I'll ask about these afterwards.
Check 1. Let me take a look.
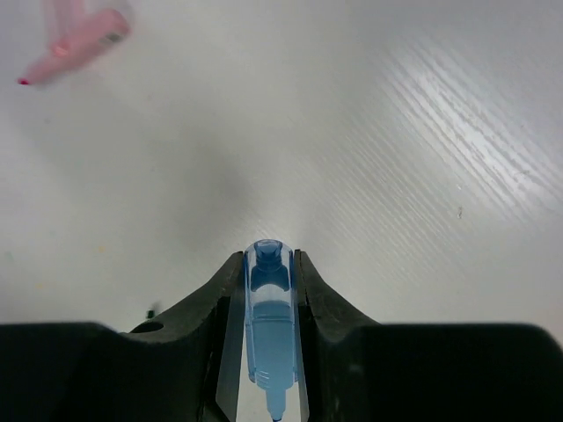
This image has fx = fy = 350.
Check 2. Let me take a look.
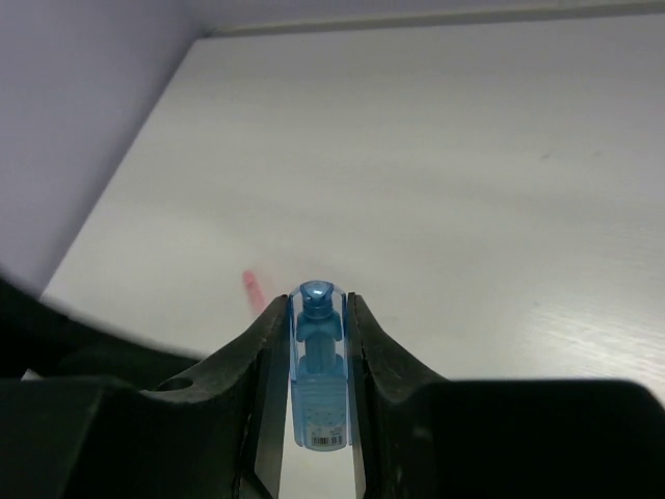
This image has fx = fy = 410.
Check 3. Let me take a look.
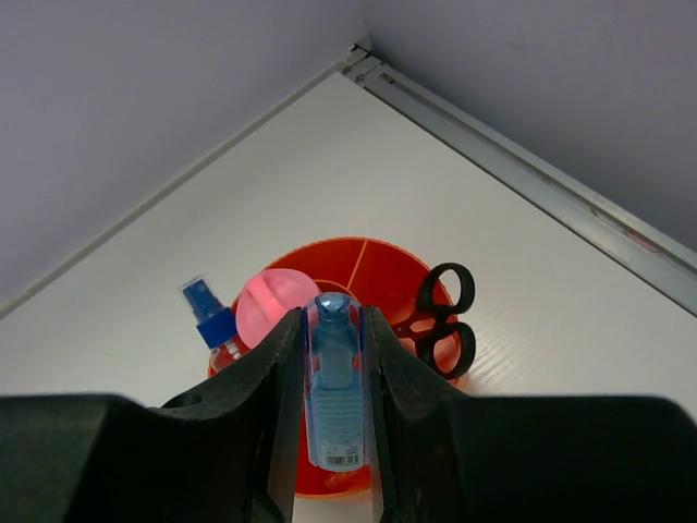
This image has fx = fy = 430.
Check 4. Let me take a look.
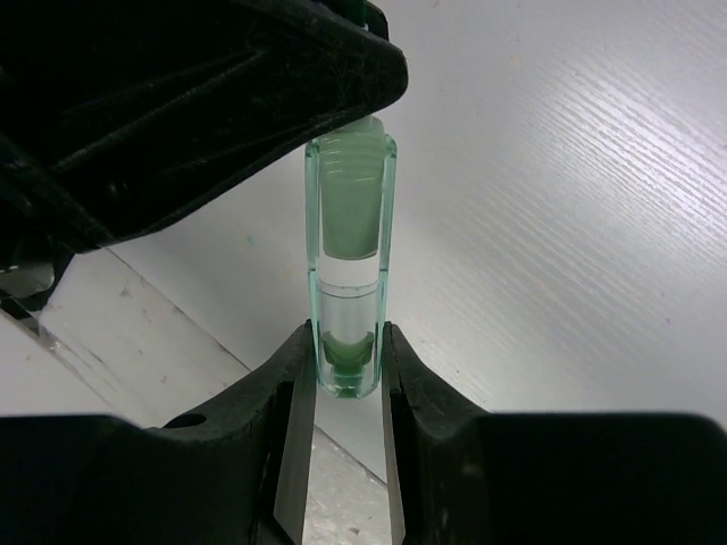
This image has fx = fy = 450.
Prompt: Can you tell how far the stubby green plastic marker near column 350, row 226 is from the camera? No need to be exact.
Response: 5 in

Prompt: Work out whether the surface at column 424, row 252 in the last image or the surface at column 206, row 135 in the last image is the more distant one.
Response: the surface at column 424, row 252 in the last image

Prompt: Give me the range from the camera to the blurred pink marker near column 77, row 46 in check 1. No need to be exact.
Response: 9 in

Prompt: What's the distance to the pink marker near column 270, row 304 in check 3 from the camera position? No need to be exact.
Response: 7 in

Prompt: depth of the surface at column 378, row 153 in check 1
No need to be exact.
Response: 8 in

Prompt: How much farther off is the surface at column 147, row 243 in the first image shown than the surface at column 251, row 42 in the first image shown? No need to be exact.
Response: 2 in

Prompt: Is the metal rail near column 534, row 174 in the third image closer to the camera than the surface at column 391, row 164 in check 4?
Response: no

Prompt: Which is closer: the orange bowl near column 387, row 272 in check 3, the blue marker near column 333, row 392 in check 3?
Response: the blue marker

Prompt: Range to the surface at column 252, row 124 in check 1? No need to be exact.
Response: 9 in

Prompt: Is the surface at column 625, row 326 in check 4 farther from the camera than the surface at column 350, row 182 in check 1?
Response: yes

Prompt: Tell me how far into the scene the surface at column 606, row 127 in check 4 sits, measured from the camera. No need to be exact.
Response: 10 in

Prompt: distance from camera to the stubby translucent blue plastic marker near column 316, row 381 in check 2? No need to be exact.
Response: 6 in

